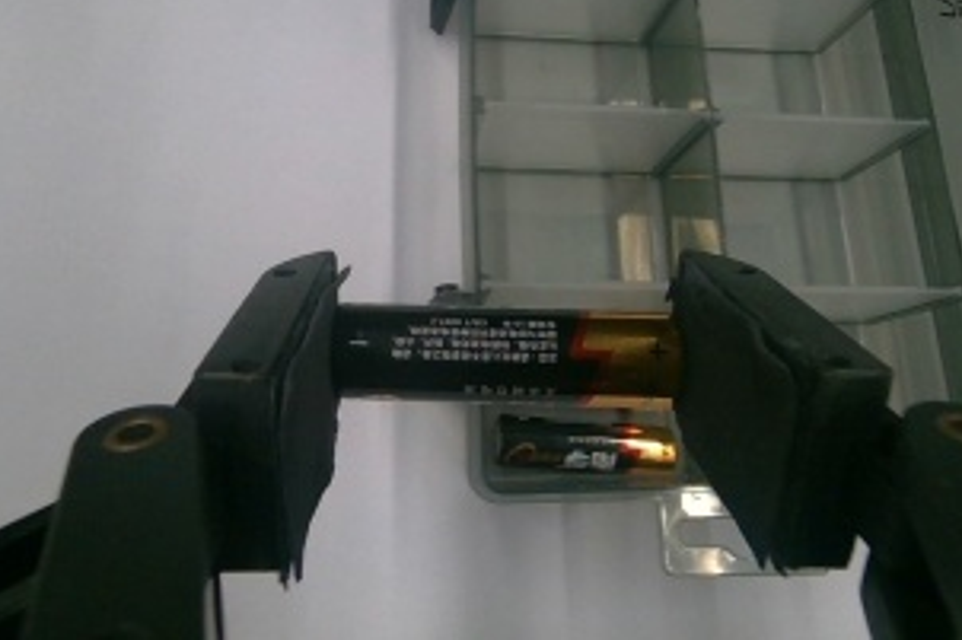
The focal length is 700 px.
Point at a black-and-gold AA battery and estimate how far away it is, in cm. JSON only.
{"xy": [444, 355], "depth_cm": 8.4}
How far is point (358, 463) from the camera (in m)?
0.196
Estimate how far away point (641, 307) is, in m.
0.181
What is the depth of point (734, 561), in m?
0.163
